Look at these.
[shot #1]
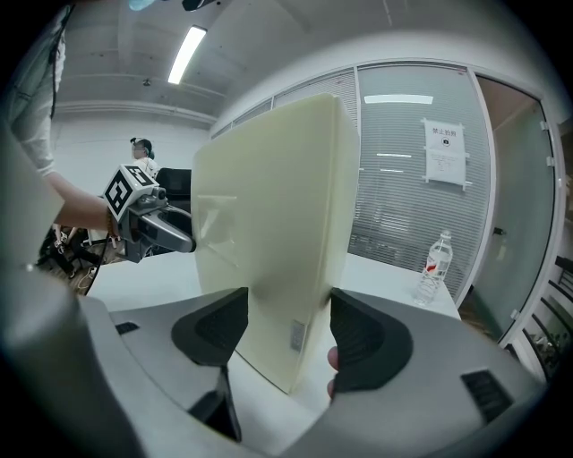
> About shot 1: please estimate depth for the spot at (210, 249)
about 12.9 cm
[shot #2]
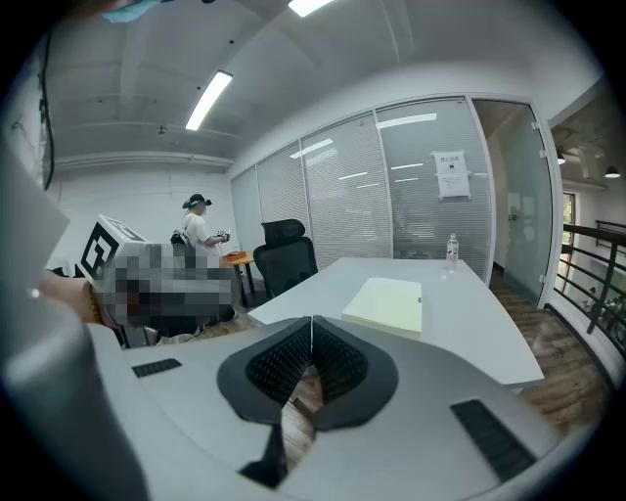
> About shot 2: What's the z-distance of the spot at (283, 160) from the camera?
about 212.0 cm
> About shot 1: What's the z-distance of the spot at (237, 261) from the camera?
about 10.7 cm
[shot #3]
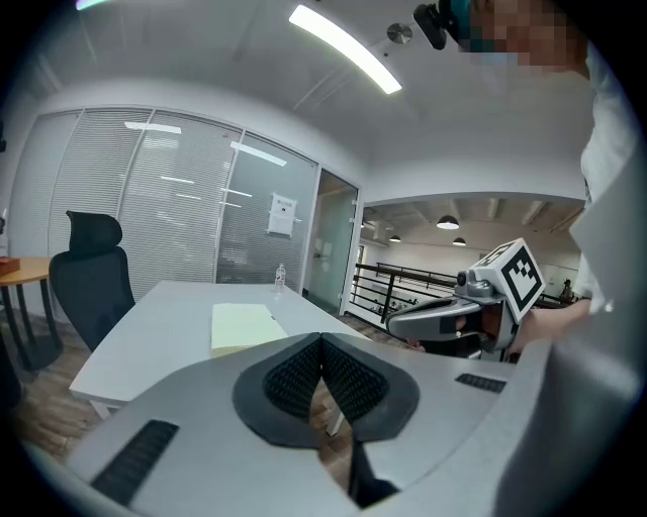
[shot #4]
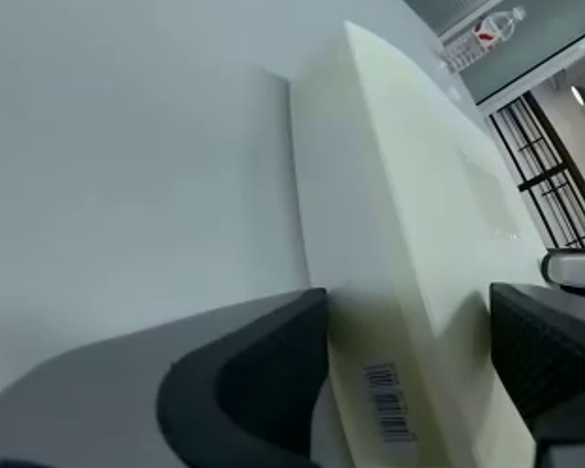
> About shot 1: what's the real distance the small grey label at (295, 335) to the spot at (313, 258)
about 6.9 cm
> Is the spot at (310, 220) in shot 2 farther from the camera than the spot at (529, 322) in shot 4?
yes
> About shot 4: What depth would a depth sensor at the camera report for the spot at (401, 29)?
about 39.8 cm
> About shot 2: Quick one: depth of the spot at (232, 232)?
about 318.8 cm
